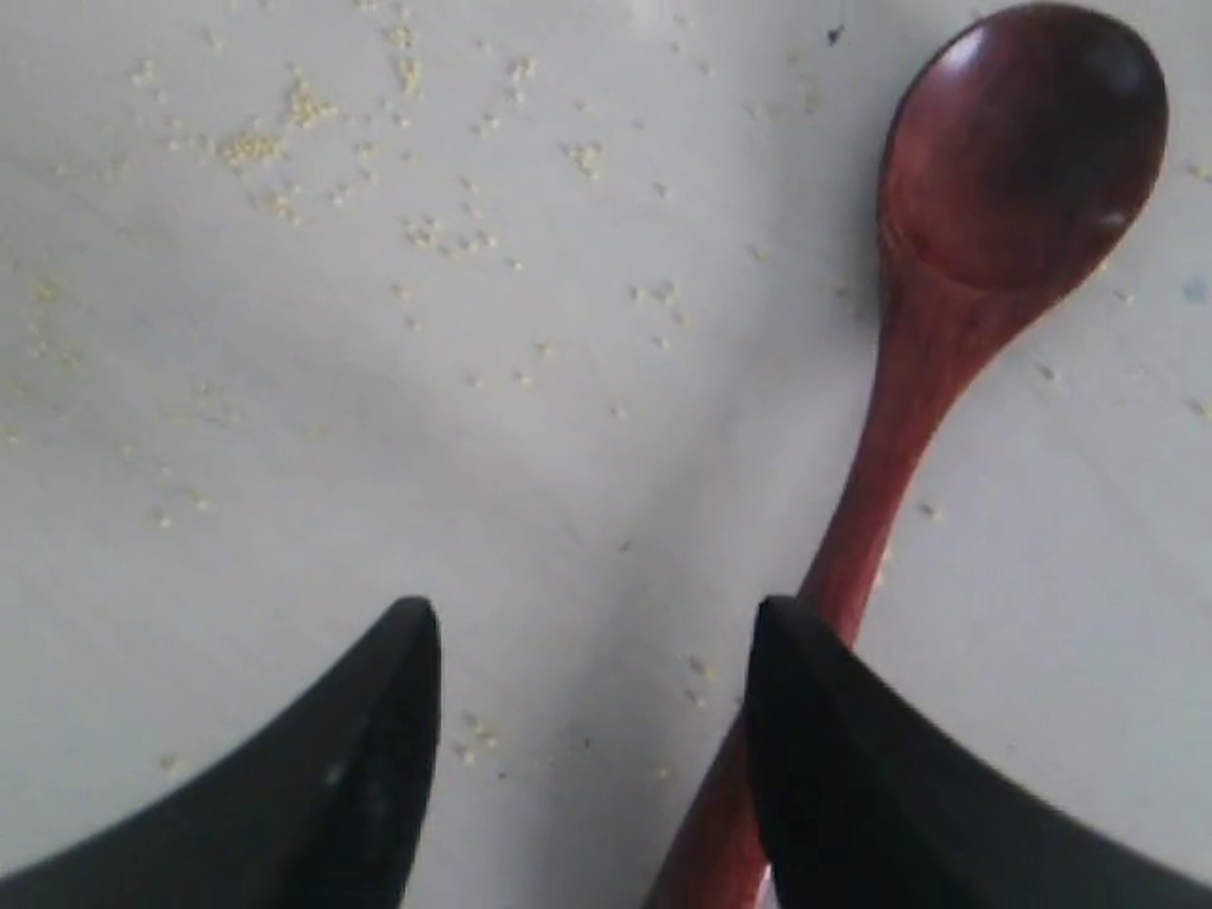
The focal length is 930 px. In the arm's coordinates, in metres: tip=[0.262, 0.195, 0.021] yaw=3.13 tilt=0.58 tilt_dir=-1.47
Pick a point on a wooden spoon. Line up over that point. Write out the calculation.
Wooden spoon: pixel (1025, 146)
Going straight down, the gripper lands at: (607, 655)
Gap right in the picture ≈ 0.067 m
Gap up in the picture ≈ 0.082 m
Picture right, in the arm's axes = (cos(yaw), sin(yaw)) = (cos(3.13), sin(3.13)) = (-1.000, 0.012)
Picture up, in the arm's axes = (-sin(yaw), cos(yaw)) = (-0.012, -1.000)
Move = gap right × picture right + gap up × picture up = 0.067 × (-1.000, 0.012) + 0.082 × (-0.012, -1.000) = (-0.068, -0.081) m
Goal = tip + move = (0.262, 0.195) + (-0.068, -0.081) = (0.194, 0.114) m
Length of the move = √((-0.068)² + (-0.081)²) = 0.106 m
Lined up before the move (within 0.02 m)? 0.106 ≥ 0.02, so no
